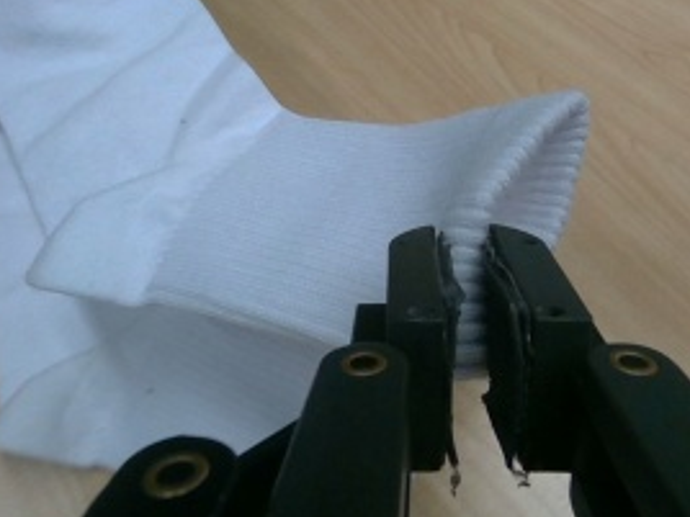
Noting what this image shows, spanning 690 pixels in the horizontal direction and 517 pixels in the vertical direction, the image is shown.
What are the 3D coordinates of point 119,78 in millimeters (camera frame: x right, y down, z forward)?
(-76, -62, 200)

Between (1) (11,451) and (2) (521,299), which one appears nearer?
(2) (521,299)

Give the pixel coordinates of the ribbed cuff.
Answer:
(513, 176)

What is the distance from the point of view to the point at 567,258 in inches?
8.22

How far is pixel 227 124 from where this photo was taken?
18.2 centimetres

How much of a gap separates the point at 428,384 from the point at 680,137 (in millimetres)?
216

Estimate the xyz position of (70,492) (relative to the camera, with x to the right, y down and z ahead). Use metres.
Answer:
(-0.089, 0.077, 0.197)

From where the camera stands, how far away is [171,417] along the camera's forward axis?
0.20m

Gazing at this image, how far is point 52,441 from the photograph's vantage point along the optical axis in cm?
20.3

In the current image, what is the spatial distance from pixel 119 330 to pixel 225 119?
89 mm

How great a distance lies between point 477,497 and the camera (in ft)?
0.58

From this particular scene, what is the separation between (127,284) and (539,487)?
0.447 ft

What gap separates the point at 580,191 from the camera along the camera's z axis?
8.73 inches

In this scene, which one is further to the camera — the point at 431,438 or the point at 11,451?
the point at 11,451

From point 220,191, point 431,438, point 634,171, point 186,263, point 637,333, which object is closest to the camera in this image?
point 431,438

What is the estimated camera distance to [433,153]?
145 mm

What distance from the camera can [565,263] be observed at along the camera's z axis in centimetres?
20.8

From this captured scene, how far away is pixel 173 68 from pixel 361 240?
109 mm

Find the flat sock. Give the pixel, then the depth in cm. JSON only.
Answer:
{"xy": [63, 407], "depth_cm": 20.7}
